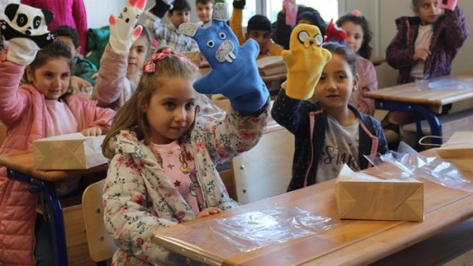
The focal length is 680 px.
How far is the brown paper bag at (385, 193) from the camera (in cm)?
131.7
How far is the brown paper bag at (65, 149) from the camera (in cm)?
202.7
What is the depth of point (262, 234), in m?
1.277
